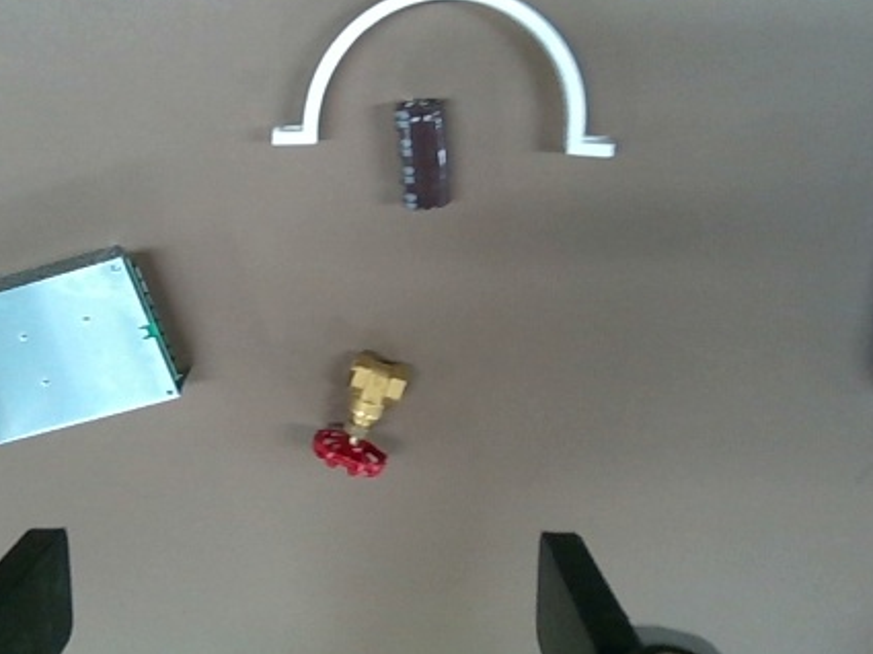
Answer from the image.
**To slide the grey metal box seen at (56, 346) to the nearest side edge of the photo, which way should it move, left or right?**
Left.

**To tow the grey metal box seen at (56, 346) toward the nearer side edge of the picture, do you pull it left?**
Yes.

